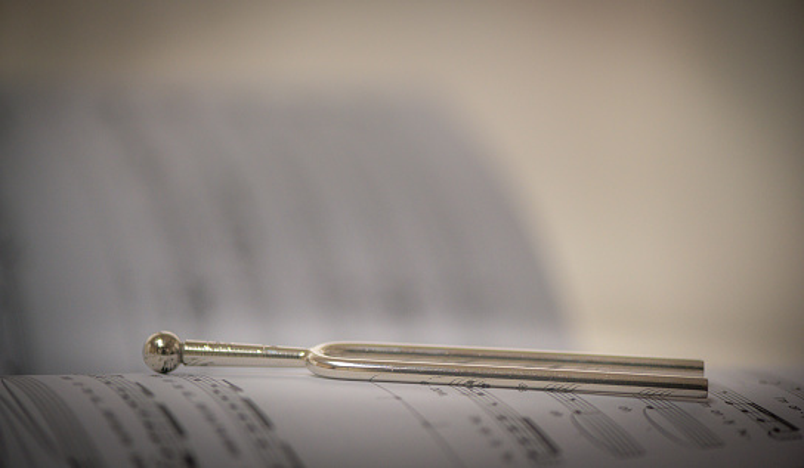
Please estimate the real-world length of the metal tuning fork at (444, 363), taking its longest visible dimension. I need it in cm.
Taking its longest dimension, the metal tuning fork at (444, 363) measures about 11.8 cm.

